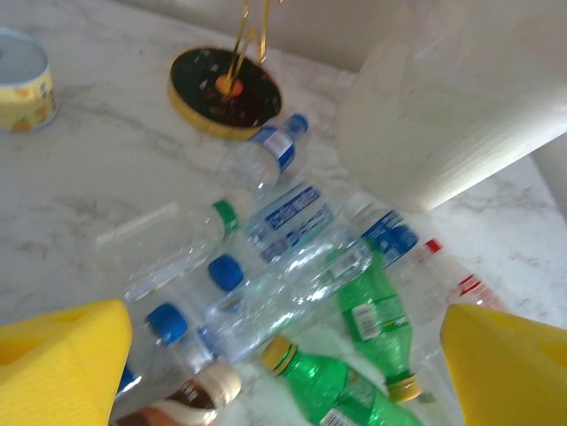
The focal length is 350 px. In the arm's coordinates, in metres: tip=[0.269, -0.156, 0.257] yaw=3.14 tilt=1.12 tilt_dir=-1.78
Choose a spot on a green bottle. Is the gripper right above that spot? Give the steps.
Green bottle: at (378, 326)
Where the gripper would land: (175, 387)
Error right in the picture ≈ 0.174 m
Error up in the picture ≈ 0.058 m
Picture right, in the arm's axes = (cos(yaw), sin(yaw)) = (cos(3.14), sin(3.14)) = (-1.000, 0.002)
Picture up, in the arm's axes = (-sin(yaw), cos(yaw)) = (-0.002, -1.000)
Move = error right × picture right + error up × picture up = 0.174 × (-1.000, 0.002) + 0.058 × (-0.002, -1.000) = (-0.174, -0.058) m
New position = tip + move = (0.269, -0.156) + (-0.174, -0.058) = (0.095, -0.214) m
Length of the move = √((-0.174)² + (-0.058)²) = 0.183 m
Lined up (within 0.02 m)? 0.183 ≥ 0.02, so no
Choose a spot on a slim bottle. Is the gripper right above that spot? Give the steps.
Slim bottle: at (193, 406)
Where the gripper would land: (175, 387)
Error right in the picture ≈ 0.013 m
Error up in the picture ≈ -0.013 m
Picture right, in the arm's axes = (cos(yaw), sin(yaw)) = (cos(3.14), sin(3.14)) = (-1.000, 0.002)
Picture up, in the arm's axes = (-sin(yaw), cos(yaw)) = (-0.002, -1.000)
Move = error right × picture right + error up × picture up = 0.013 × (-1.000, 0.002) + (-0.013) × (-0.002, -1.000) = (-0.013, 0.013) m
New position = tip + move = (0.269, -0.156) + (-0.013, 0.013) = (0.256, -0.143) m
Length of the move = √((-0.013)² + 0.013²) = 0.018 m
Lined up (within 0.02 m)? 0.018 < 0.02, so yes
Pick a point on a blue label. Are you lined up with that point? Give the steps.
Blue label: at (391, 234)
Where the gripper would land: (175, 387)
Error right in the picture ≈ 0.201 m
Error up in the picture ≈ 0.159 m
Picture right, in the arm's axes = (cos(yaw), sin(yaw)) = (cos(3.14), sin(3.14)) = (-1.000, 0.002)
Picture up, in the arm's axes = (-sin(yaw), cos(yaw)) = (-0.002, -1.000)
Move = error right × picture right + error up × picture up = 0.201 × (-1.000, 0.002) + 0.159 × (-0.002, -1.000) = (-0.201, -0.159) m
New position = tip + move = (0.269, -0.156) + (-0.201, -0.159) = (0.068, -0.315) m
Length of the move = √((-0.201)² + (-0.159)²) = 0.256 m
Lined up (within 0.02 m)? 0.256 ≥ 0.02, so no
